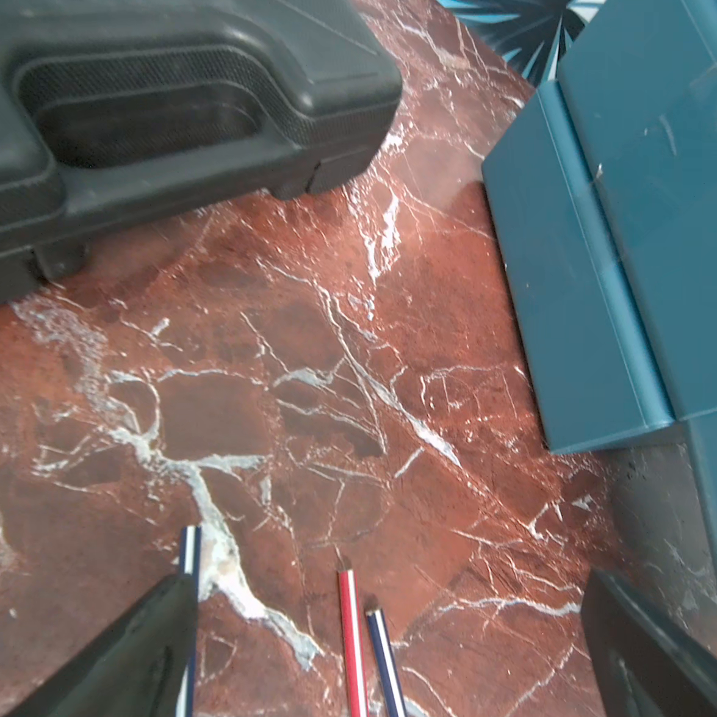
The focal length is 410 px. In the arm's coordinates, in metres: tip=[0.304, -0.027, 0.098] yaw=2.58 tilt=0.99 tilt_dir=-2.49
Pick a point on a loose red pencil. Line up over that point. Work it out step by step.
Loose red pencil: at (351, 633)
Going straight down, the gripper lands at: (288, 576)
Offset right in the image ≈ 0.026 m
Offset up in the image ≈ -0.020 m
Image right, in the arm's axes = (cos(yaw), sin(yaw)) = (cos(2.58), sin(2.58)) = (-0.846, 0.533)
Image up, in the arm's axes = (-sin(yaw), cos(yaw)) = (-0.533, -0.846)
Move = offset right × image right + offset up × image up = 0.026 × (-0.846, 0.533) + (-0.020) × (-0.533, -0.846) = (-0.011, 0.031) m
Goal = tip + move = (0.304, -0.027) + (-0.011, 0.031) = (0.293, 0.004) m
Length of the move = √((-0.011)² + 0.031²) = 0.033 m
Lined up before moving (within 0.02 m)? 0.033 ≥ 0.02, so no
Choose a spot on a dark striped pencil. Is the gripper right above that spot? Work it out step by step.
Dark striped pencil: at (384, 658)
Going straight down, the gripper lands at: (288, 576)
Offset right in the image ≈ 0.041 m
Offset up in the image ≈ -0.029 m
Image right, in the arm's axes = (cos(yaw), sin(yaw)) = (cos(2.58), sin(2.58)) = (-0.846, 0.533)
Image up, in the arm's axes = (-sin(yaw), cos(yaw)) = (-0.533, -0.846)
Move = offset right × image right + offset up × image up = 0.041 × (-0.846, 0.533) + (-0.029) × (-0.533, -0.846) = (-0.019, 0.046) m
Goal = tip + move = (0.304, -0.027) + (-0.019, 0.046) = (0.285, 0.019) m
Length of the move = √((-0.019)² + 0.046²) = 0.050 m
Lined up (within 0.02 m)? 0.050 ≥ 0.02, so no
